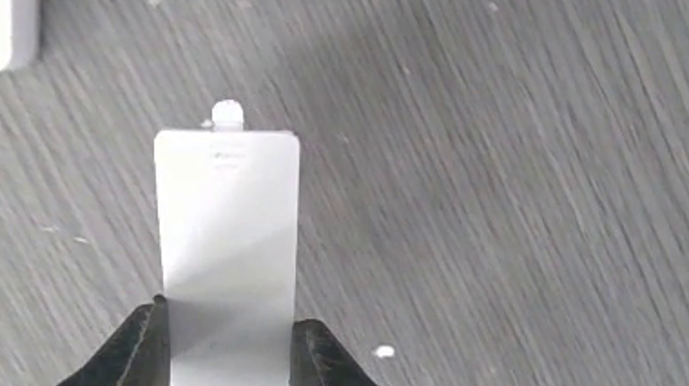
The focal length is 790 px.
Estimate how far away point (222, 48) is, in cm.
20.5
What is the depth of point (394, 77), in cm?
20.2
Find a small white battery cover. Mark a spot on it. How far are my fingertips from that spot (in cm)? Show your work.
Where the fingertips would meet: at (229, 330), depth ≈ 14.9 cm
Small white battery cover: at (227, 167), depth ≈ 13.0 cm
Ahead = object depth - fingertip depth = 13.0 - 14.9 = -1.9 cm
Right of the fingertips ≈ 0.0 cm
Down from the fingertips ≈ -2.9 cm
Straight-line distance = √(ahead² + right² + down²) = √((-1.9)² + 0.0² + (-2.9)²) = 3.5 cm
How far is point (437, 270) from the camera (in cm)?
21.4
